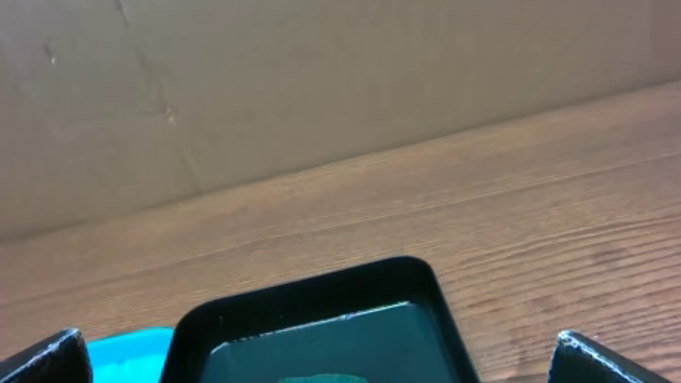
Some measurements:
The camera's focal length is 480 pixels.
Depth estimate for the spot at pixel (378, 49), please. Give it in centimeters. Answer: Close to 57.3cm.
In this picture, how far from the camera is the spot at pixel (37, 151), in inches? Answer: Maybe 23.5in.
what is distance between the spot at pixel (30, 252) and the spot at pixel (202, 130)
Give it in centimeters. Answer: It comes to 28.1cm.
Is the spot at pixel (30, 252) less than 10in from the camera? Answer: No
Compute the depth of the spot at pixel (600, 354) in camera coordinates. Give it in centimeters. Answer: About 8.3cm from the camera.
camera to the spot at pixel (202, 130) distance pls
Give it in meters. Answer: About 0.604m.
